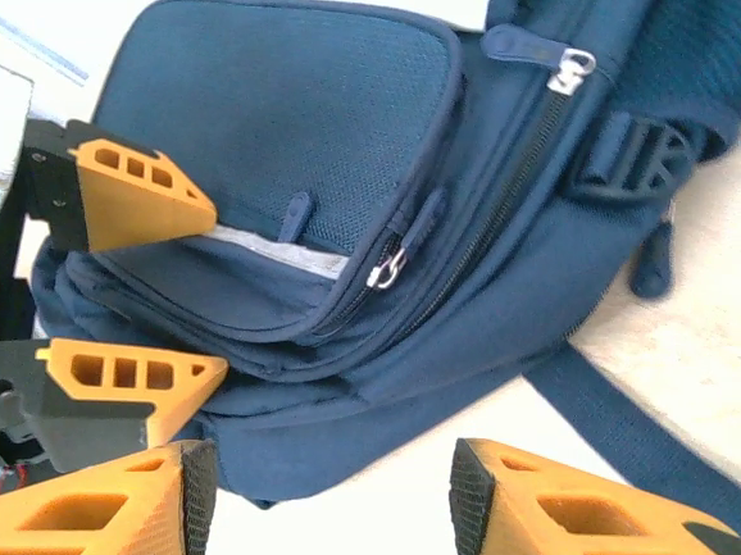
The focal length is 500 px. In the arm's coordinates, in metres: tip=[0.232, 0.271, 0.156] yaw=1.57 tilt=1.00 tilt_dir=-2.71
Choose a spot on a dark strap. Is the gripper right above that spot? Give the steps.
Dark strap: pixel (655, 463)
Where the gripper would land: (528, 486)
Offset right in the picture ≈ 0.047 m
Offset up in the picture ≈ 0.006 m
Picture right, in the arm's axes = (cos(yaw), sin(yaw)) = (cos(1.57), sin(1.57)) = (0.001, 1.000)
Picture up, in the arm's axes = (-sin(yaw), cos(yaw)) = (-1.000, 0.001)
Move = offset right × picture right + offset up × picture up = 0.047 × (0.001, 1.000) + 0.006 × (-1.000, 0.001) = (-0.006, 0.047) m
Target = tip + move = (0.232, 0.271) + (-0.006, 0.047) = (0.226, 0.318) m
Distance to move = √((-0.006)² + 0.047²) = 0.047 m
Lined up (within 0.02 m)? 0.047 ≥ 0.02, so no
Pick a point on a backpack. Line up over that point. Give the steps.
Backpack: pixel (458, 198)
Where the gripper would land: (528, 486)
Offset right in the picture ≈ 0.010 m, after correcting for the viewing angle (in raw pixels, the point is left of the landing spot)
Offset up in the picture ≈ 0.091 m
Picture right, in the arm's axes = (cos(yaw), sin(yaw)) = (cos(1.57), sin(1.57)) = (0.001, 1.000)
Picture up, in the arm's axes = (-sin(yaw), cos(yaw)) = (-1.000, 0.001)
Move = offset right × picture right + offset up × picture up = 0.010 × (0.001, 1.000) + 0.091 × (-1.000, 0.001) = (-0.091, 0.010) m
Target = tip + move = (0.232, 0.271) + (-0.091, 0.010) = (0.141, 0.281) m
Distance to move = √((-0.091)² + 0.010²) = 0.092 m
Lined up before moving (within 0.02 m)? 0.092 ≥ 0.02, so no
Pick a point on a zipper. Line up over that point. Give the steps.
Zipper: pixel (513, 50)
Where the gripper would land: (528, 486)
Offset right in the picture ≈ 0.038 m, after correcting for the viewing angle (in raw pixels, the point is left of the landing spot)
Offset up in the picture ≈ 0.140 m
Picture right, in the arm's axes = (cos(yaw), sin(yaw)) = (cos(1.57), sin(1.57)) = (0.001, 1.000)
Picture up, in the arm's axes = (-sin(yaw), cos(yaw)) = (-1.000, 0.001)
Move = offset right × picture right + offset up × picture up = 0.038 × (0.001, 1.000) + 0.140 × (-1.000, 0.001) = (-0.140, 0.038) m
Target = tip + move = (0.232, 0.271) + (-0.140, 0.038) = (0.092, 0.309) m
Distance to move = √((-0.140)² + 0.038²) = 0.145 m
Lined up before moving (within 0.02 m)? 0.145 ≥ 0.02, so no
